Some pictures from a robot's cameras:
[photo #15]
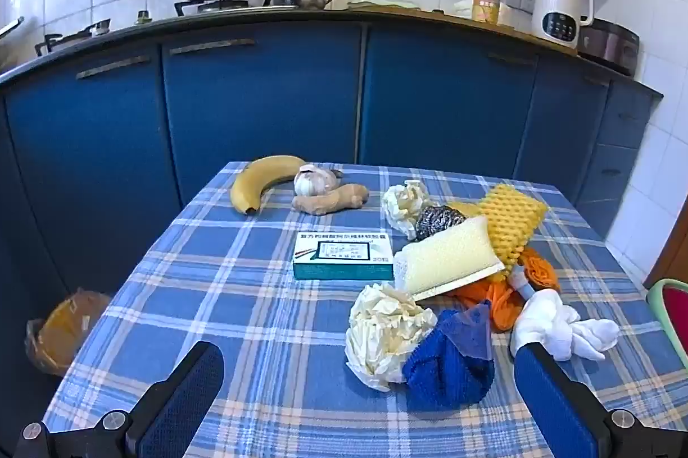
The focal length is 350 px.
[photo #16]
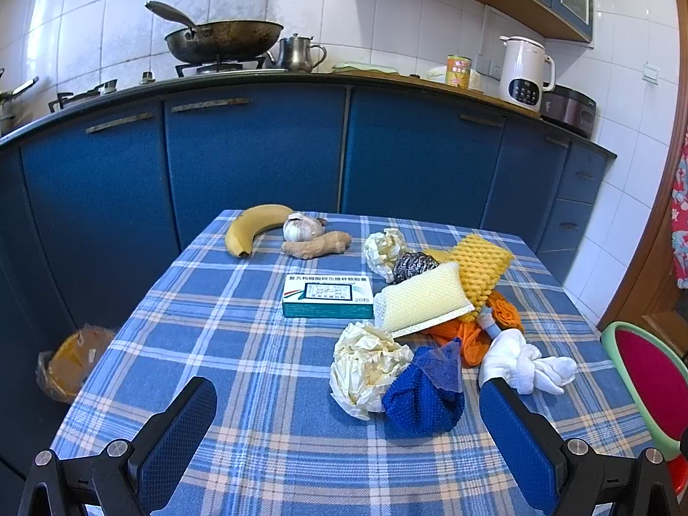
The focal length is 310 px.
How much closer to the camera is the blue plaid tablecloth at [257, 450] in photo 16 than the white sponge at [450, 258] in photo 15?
8.4 cm
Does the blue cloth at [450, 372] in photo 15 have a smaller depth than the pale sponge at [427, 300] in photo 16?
yes
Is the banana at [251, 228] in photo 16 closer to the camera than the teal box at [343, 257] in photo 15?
no
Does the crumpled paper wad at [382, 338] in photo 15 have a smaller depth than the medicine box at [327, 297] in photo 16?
yes
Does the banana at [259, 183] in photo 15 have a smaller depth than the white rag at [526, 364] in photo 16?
no
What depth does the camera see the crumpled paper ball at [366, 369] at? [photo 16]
approx. 20.9 cm
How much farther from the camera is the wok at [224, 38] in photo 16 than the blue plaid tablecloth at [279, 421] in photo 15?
32.3 cm
